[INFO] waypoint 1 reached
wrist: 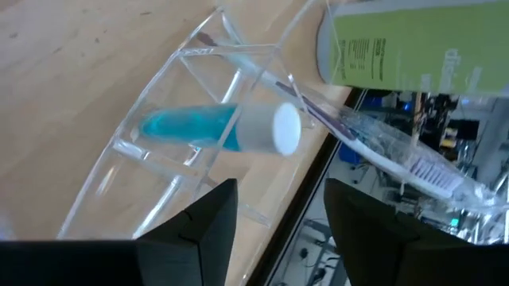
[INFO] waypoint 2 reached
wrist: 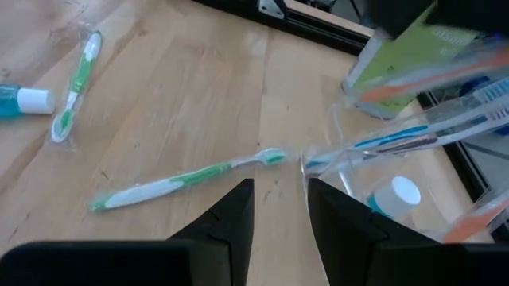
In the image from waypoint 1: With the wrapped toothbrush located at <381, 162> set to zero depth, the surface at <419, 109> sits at 81 inches.
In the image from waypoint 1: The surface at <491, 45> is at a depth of 9 inches.
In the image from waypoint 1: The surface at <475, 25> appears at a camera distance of 9 inches.
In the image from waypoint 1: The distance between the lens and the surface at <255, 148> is 4 inches.
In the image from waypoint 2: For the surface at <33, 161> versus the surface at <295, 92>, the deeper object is the surface at <295, 92>.
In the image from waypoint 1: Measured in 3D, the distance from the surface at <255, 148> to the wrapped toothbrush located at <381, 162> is 4 inches.
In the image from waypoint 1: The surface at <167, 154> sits 7 inches from the camera.
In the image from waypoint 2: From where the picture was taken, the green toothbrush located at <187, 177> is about 9 inches away.
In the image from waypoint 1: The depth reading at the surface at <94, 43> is 5 inches.
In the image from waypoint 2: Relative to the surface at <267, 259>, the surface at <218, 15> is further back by 10 inches.
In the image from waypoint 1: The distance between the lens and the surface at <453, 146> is 173 inches.
